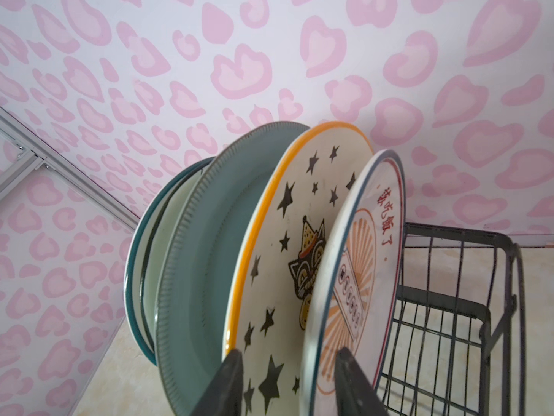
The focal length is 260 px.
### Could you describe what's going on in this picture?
Several plates stand on edge in a dark wire rack, including a teal-grey one, a cream one with an orange rim and black stars, and a white one with a printed sunburst. Behind them is a surface covered in pink hearts, and two dark gripper fingertips reach in from the bottom.

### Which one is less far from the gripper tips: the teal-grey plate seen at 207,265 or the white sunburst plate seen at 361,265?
teal-grey plate

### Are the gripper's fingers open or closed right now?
The gripper is open, with a gap between its two dark fingertips.

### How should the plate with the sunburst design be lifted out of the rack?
Grip its rim gently and lift straight up.

